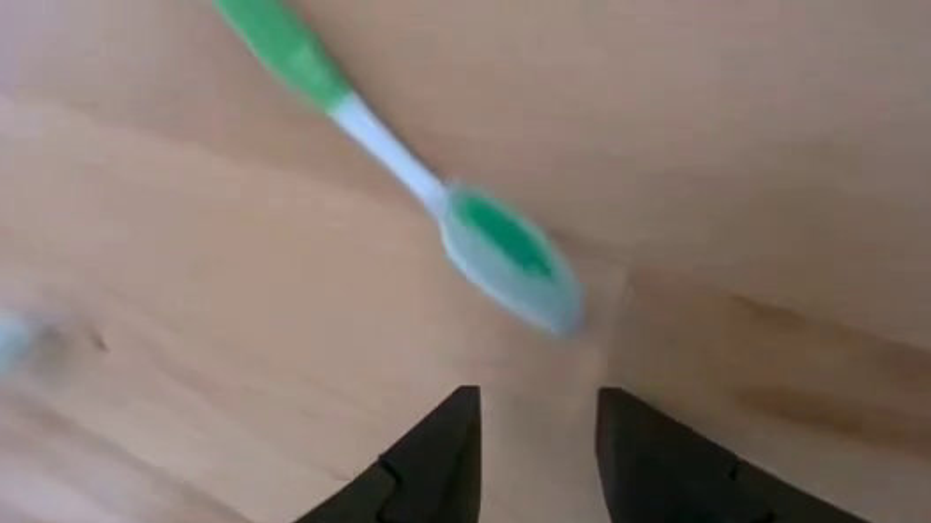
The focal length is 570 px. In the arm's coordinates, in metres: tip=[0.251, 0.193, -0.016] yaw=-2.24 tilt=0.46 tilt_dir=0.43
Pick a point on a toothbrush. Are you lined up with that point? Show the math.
Toothbrush: at (500, 250)
Spot straight below the gripper: (548, 409)
Gap right in the picture ≈ -0.010 m
Gap up in the picture ≈ 0.030 m
Picture right, in the arm's axes = (cos(yaw), sin(yaw)) = (cos(-2.24), sin(-2.24)) = (-0.620, -0.784)
Picture up, in the arm's axes = (-sin(yaw), cos(yaw)) = (0.784, -0.620)
Move = gap right × picture right + gap up × picture up = -0.010 × (-0.620, -0.784) + 0.030 × (0.784, -0.620) = (0.030, -0.011) m
Goal = tip + move = (0.251, 0.193) + (0.030, -0.011) = (0.281, 0.182) m
Length of the move = √(0.030² + (-0.011)²) = 0.032 m
Lined up (within 0.02 m)? 0.032 ≥ 0.02, so no
